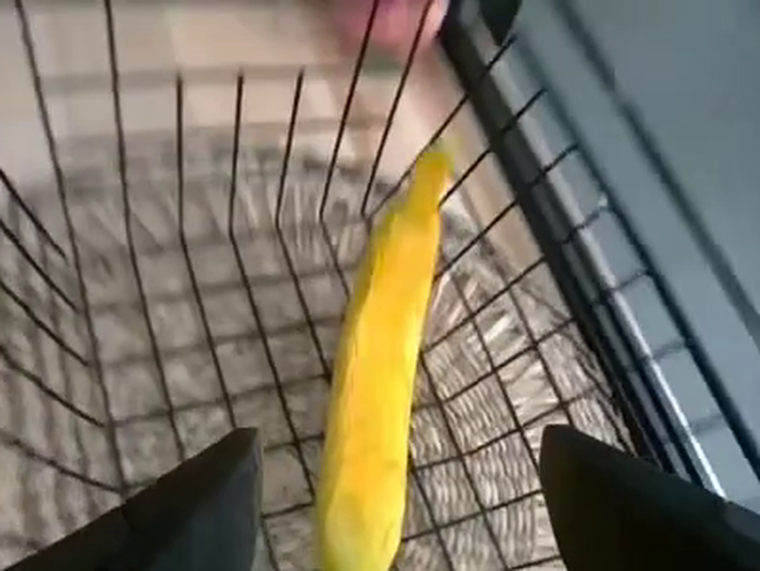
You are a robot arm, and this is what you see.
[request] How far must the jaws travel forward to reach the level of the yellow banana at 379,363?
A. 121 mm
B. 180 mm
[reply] A.
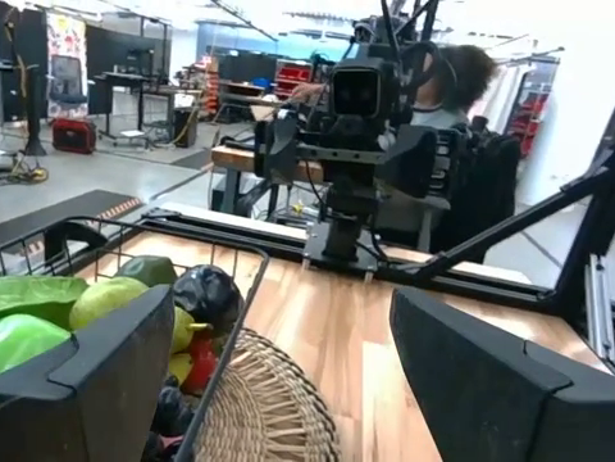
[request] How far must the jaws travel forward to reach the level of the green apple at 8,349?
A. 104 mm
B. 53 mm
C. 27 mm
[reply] A.
